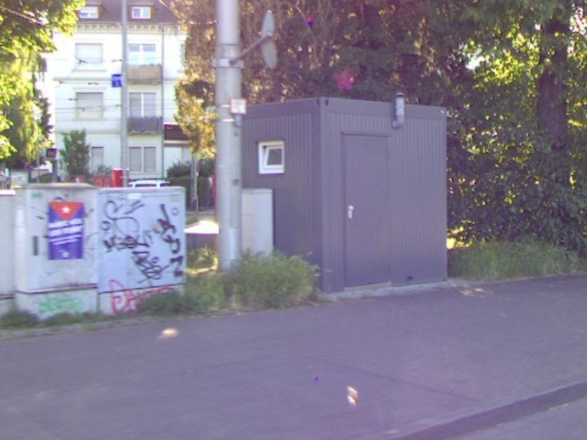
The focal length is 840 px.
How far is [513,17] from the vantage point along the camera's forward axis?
15.0 m

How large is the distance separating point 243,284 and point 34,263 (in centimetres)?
248

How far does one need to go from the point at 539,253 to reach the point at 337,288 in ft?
15.7

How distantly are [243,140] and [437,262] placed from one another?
346 centimetres

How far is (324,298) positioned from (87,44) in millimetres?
55796

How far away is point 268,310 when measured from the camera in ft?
31.2

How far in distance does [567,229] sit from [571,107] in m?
2.63

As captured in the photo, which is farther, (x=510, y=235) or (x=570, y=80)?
(x=570, y=80)

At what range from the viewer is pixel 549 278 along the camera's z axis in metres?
13.0

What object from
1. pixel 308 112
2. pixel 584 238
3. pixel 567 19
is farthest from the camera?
pixel 567 19

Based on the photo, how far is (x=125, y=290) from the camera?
9.64m

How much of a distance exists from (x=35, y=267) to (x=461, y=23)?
9.54 m

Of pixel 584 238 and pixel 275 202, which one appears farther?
pixel 584 238

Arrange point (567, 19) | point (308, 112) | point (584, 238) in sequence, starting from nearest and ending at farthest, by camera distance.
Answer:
point (308, 112) < point (584, 238) < point (567, 19)

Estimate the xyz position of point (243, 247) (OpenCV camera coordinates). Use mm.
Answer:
(-679, 358, 11506)

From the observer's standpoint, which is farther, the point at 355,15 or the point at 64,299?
the point at 355,15

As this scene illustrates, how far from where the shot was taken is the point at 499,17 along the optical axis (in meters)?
14.7

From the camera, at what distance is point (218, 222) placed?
10.6 metres

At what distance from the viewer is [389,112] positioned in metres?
12.0

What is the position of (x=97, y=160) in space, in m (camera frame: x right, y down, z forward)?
(-14.52, -4.31, 62.82)

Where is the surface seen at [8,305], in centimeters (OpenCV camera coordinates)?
(-304, 87, 909)

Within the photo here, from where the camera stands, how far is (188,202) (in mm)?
10163

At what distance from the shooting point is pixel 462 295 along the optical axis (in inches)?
429
